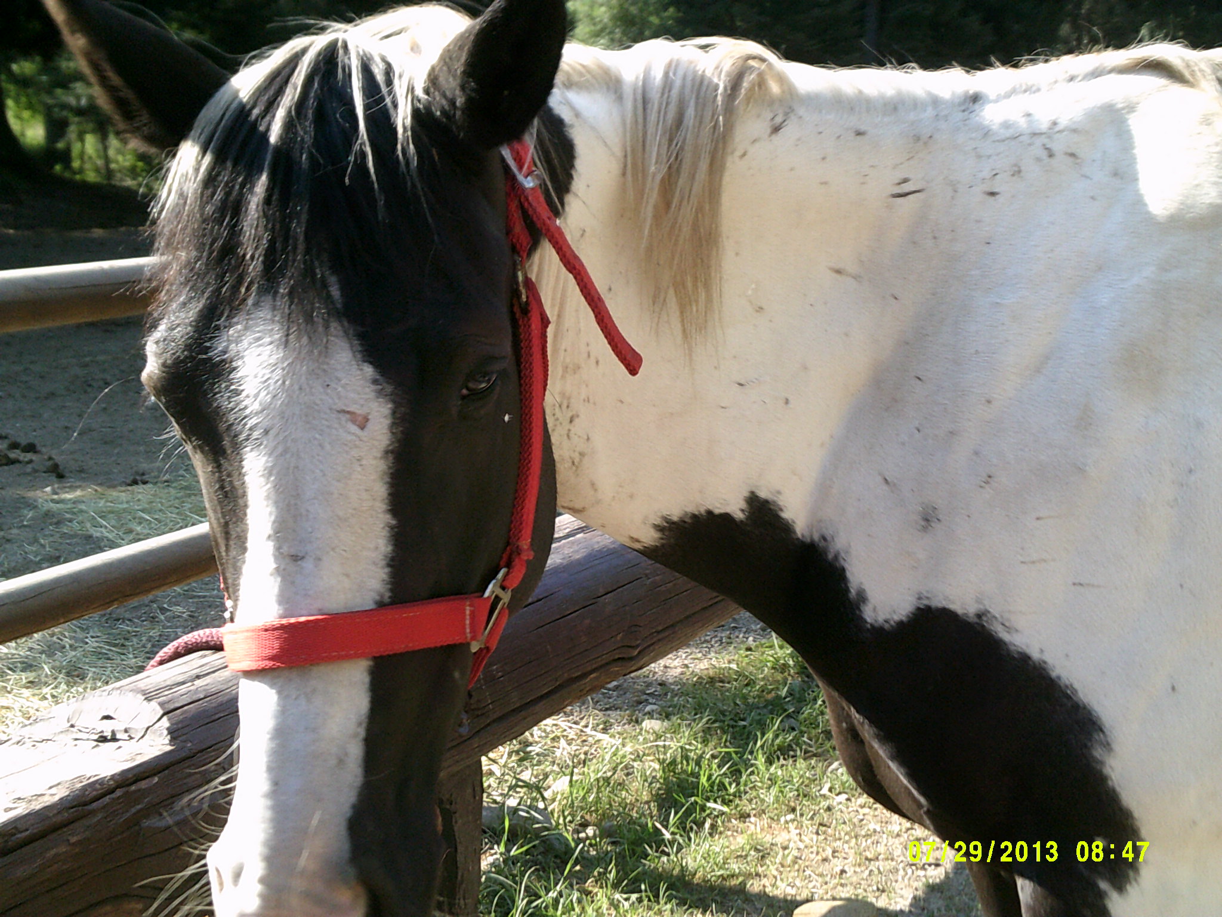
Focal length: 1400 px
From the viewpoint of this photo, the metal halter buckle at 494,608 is 1092mm away.
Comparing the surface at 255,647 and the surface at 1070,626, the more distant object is the surface at 1070,626.
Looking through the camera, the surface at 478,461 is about 1033mm away.
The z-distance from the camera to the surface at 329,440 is 954mm.
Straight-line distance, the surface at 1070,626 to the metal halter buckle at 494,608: 454mm.
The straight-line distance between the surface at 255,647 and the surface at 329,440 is 149mm.
